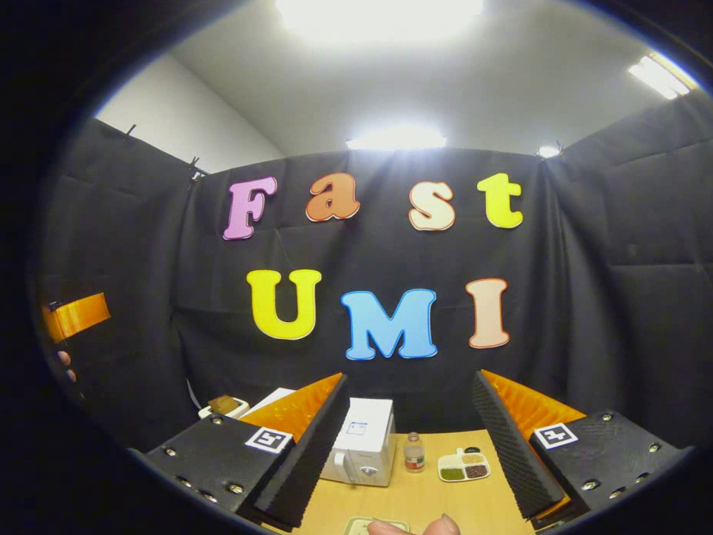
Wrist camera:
**Range to the bottle at column 413, row 453? Round it.**
46 cm

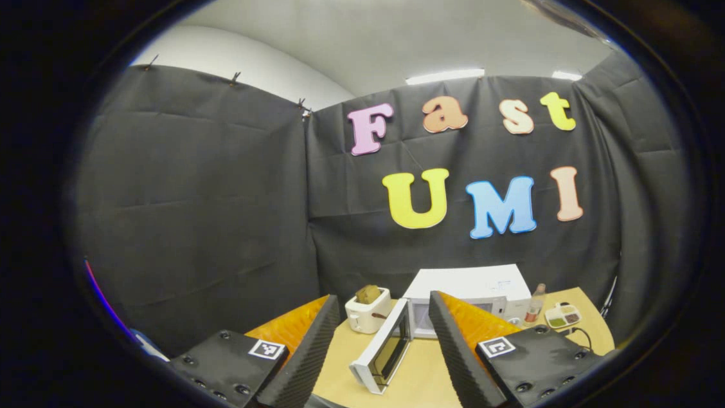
**Range to the point at column 295, row 62? Round it.**
209 cm

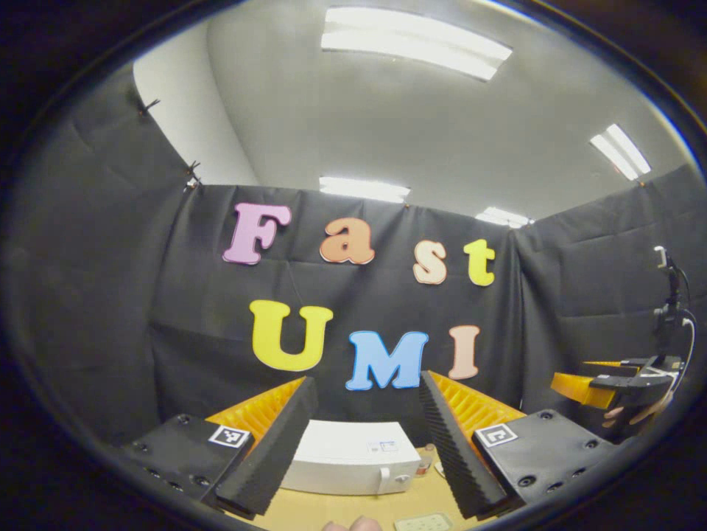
**Range to the point at column 504, row 247? Round it.**
124 cm

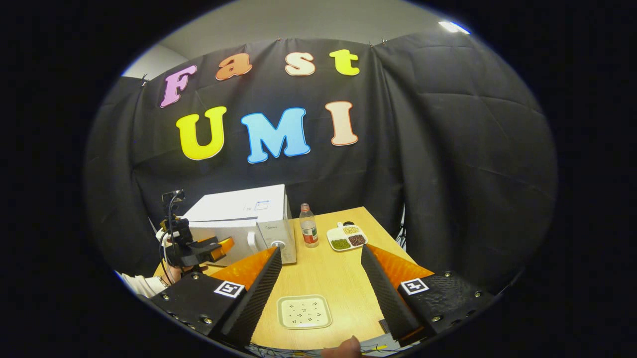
**Range to the microwave oven at column 244, row 223? Round it.**
41 cm

